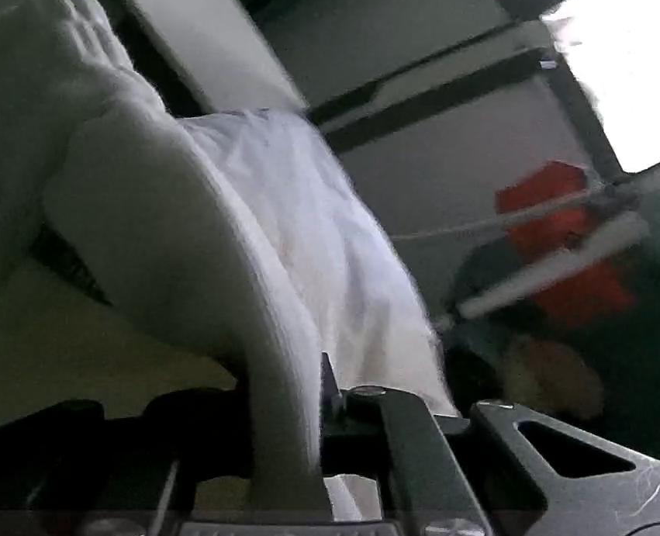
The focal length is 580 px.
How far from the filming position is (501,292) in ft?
3.550

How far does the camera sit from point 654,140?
143.8cm

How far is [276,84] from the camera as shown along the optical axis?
1.131 m

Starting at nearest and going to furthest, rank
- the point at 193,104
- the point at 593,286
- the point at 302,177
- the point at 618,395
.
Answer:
the point at 302,177
the point at 193,104
the point at 593,286
the point at 618,395

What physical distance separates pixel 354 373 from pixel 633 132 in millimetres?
1396

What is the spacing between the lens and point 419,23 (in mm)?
1566

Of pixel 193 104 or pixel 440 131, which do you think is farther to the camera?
pixel 440 131

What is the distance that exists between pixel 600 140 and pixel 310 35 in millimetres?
912

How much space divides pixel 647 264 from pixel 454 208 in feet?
1.855

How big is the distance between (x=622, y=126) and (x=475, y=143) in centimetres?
44.5

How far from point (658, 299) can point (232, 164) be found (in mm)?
1326

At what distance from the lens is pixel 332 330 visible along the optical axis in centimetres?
44.2

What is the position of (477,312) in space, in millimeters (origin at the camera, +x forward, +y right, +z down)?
(1097, 285, 87)

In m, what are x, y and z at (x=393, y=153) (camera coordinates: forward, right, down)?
(1.636, 0.184, -0.326)

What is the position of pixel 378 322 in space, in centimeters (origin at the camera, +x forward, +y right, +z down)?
(49.1, 4.1, 4.6)

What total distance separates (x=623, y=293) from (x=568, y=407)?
0.309 metres

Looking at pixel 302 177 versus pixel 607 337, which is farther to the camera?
pixel 607 337

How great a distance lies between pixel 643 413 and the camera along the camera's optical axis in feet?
4.665

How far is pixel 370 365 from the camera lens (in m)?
0.464

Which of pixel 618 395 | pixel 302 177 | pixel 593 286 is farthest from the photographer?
pixel 618 395

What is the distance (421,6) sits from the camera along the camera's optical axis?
5.072 ft

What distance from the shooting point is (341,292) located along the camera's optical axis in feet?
1.547
